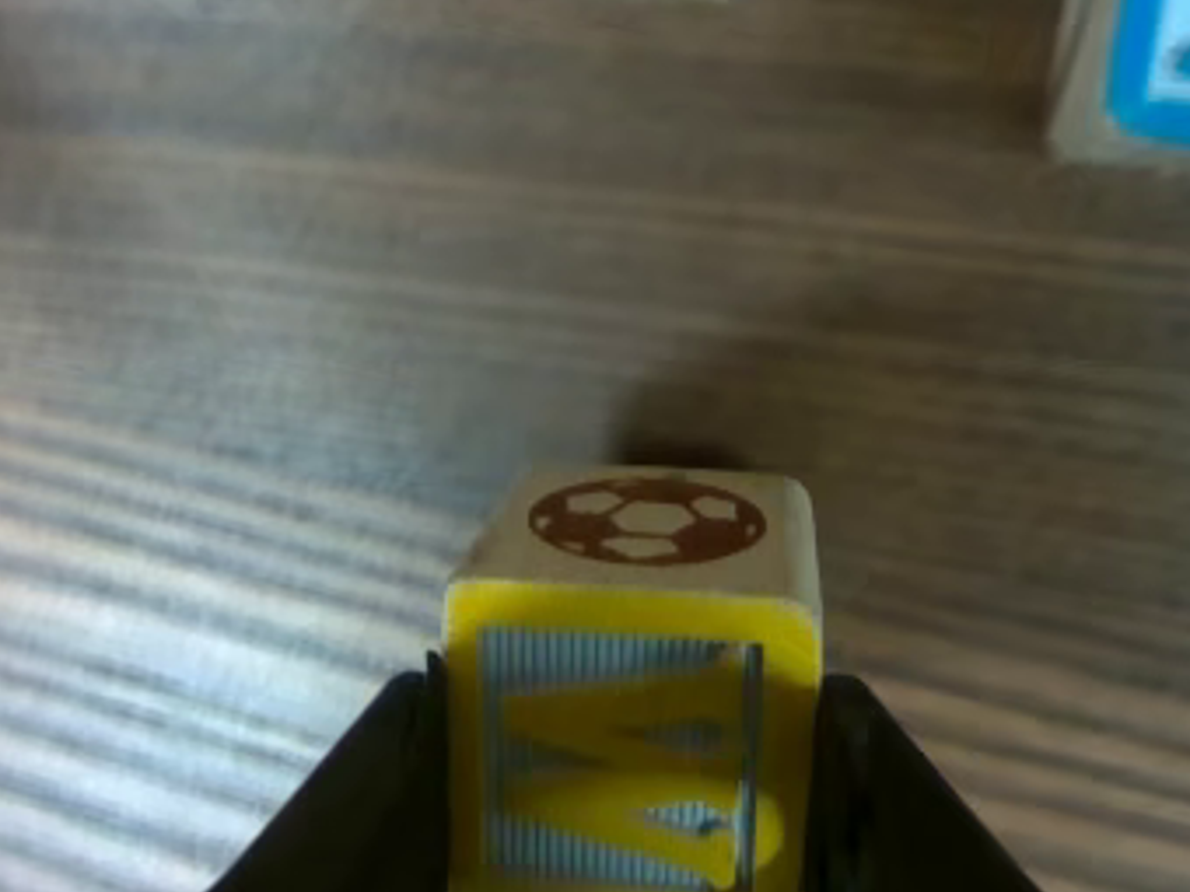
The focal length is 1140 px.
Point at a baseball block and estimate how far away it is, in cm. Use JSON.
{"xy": [631, 620], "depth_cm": 8.7}
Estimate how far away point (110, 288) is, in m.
0.139
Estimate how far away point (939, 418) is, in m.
0.118
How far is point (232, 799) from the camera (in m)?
0.143
